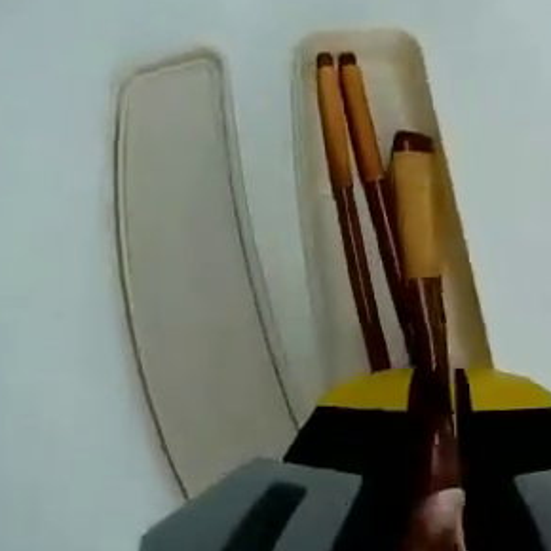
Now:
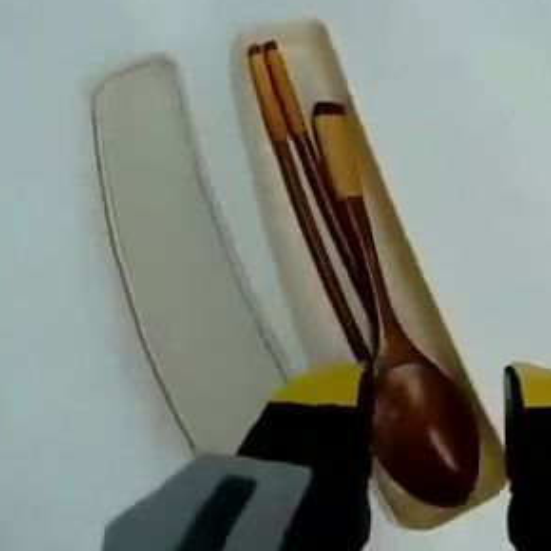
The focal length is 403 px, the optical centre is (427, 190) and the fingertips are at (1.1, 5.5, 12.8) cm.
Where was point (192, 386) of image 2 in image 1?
[187, 423]
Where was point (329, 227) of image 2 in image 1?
[393, 299]
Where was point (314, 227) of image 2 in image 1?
[369, 286]
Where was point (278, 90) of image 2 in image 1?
[351, 112]
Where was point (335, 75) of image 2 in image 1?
[421, 101]
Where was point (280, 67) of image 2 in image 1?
[357, 86]
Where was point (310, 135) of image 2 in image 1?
[384, 172]
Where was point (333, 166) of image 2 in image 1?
[408, 218]
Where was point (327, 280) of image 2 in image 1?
[372, 339]
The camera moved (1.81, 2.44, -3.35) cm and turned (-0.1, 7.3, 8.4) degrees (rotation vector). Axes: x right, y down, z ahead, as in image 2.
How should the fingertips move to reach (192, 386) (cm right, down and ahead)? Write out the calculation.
In image 1: (187, 423)
Lens distortion: too large to triangulate
Depth ≈ 12.6 cm
Right of the camera ≈ -9.3 cm
Down from the camera ≈ 7.8 cm
Offset = (right, down, depth) - fingertips = (-9.3, 7.8, 12.6) - (1.1, 5.5, 12.8) = (-10.4, 2.3, -0.2) cm
Would the fingertips close on that exact spot? no
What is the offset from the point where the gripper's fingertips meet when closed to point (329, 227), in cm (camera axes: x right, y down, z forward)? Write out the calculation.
In image 1: (393, 299)
Lens distortion: small
Without the rotation = (393, 299) rotated by (0.1, -7.3, -8.4) degrees = (357, 308)
Disparity in y = 308 - 227 = 81 px
Pixels from centre = 308 - 190 = 118 px
Depth = (focal length × move down - pixels from centre × move ahead) / disparity = (403 × 2.44 - 118 × (-3.35)) / 81 = (983.32 - (-395.3)) / 81 = 1378.62 / 81 = 17.0 cm
Right of the camera = (x - centre x) × depth / focal length = (329 - 427) × 17.0 / 403 = -4.1 cm
Down from the camera = (y - centre y) × depth / focal length = (227 - 190) × 17.0 / 403 = 1.6 cm
Offset = (right, down, depth) - fingertips = (-4.1, 1.6, 17.0) - (1.1, 5.5, 12.8) = (-5.2, -3.9, 4.2) cm
Would the fingertips close on that exact spot? no
